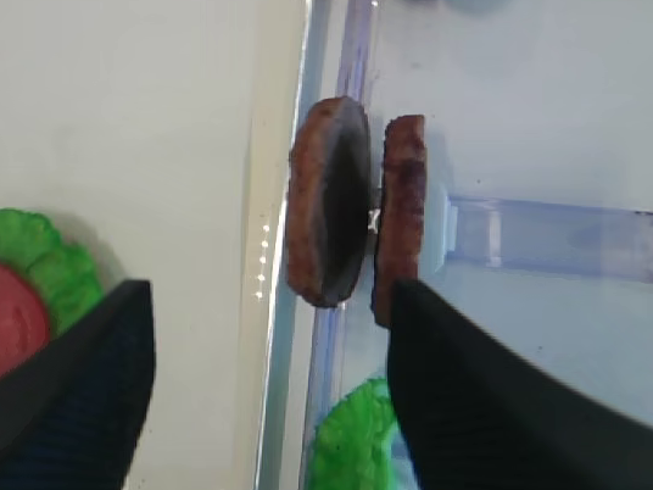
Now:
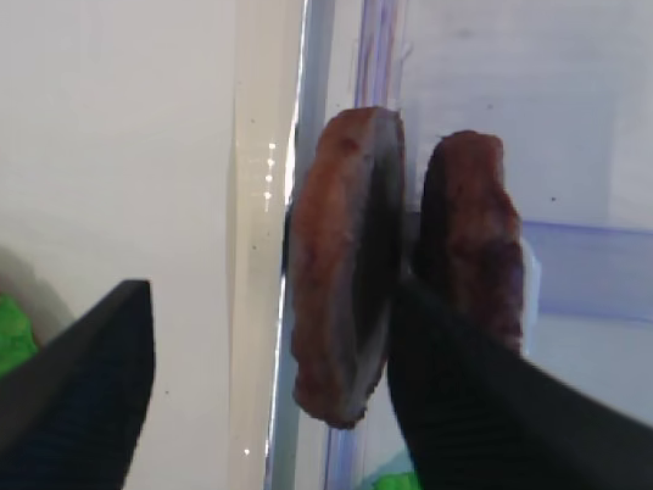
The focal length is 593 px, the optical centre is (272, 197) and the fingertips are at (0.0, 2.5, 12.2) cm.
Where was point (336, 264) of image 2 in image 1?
[314, 177]
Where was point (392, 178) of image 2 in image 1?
[359, 151]
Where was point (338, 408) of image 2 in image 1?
[313, 281]
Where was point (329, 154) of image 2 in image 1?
[313, 118]
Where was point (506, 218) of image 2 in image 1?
[417, 150]
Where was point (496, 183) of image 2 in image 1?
[415, 134]
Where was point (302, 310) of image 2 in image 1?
[292, 210]
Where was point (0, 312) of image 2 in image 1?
[74, 256]
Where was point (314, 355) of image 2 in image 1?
[299, 241]
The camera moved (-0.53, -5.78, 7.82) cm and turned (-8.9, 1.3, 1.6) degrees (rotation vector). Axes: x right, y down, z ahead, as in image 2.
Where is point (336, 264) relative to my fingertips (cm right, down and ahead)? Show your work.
In image 1: (314, 177)
Lens distortion: small
Without the rotation = (314, 177) rotated by (8.9, -1.3, -1.6) degrees = (299, 83)
Parallax in y = 83 - 264 = -181 px
Pixels from centre = 83 - 197 = -114 px
Depth = (focal length · move down - pixels from centre · move ahead) / parallax = (593 · (-5.78) - (-114) · 7.82) / (-181) = (-3427.54 - (-891.48)) / (-181) = -2536.06 / (-181) = 14.0 cm
Right of the camera = (x - centre x) · depth / focal length = (336 - 272) · 14.0 / 593 = 1.5 cm
Down from the camera = (y - centre y) · depth / focal length = (264 - 197) · 14.0 / 593 = 1.6 cm
From the fingertips = (right, down, depth) - fingertips = (1.5, 1.6, 14.0) - (0.0, 2.5, 12.2) = (1.5, -0.9, 1.8) cm
Would the fingertips close on that exact spot? no
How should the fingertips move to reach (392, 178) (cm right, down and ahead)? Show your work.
In image 1: (359, 151)
Lens distortion: small
Without the rotation = (359, 151) rotated by (8.9, -1.3, -1.6) degrees = (345, 54)
Parallax in y = 54 - 178 = -124 px
Pixels from centre = 54 - 197 = -143 px
Depth = (focal length · move down - pixels from centre · move ahead) / parallax = (593 · (-5.78) - (-143) · 7.82) / (-124) = (-3427.54 - (-1118.26)) / (-124) = -2309.28 / (-124) = 18.6 cm
Right of the camera = (x - centre x) · depth / focal length = (392 - 272) · 18.6 / 593 = 3.8 cm
Down from the camera = (y - centre y) · depth / focal length = (178 - 197) · 18.6 / 593 = -0.6 cm
From the fingertips = (right, down, depth) - fingertips = (3.8, -0.6, 18.6) - (0.0, 2.5, 12.2) = (3.8, -3.1, 6.4) cm
Would the fingertips close on that exact spot? no
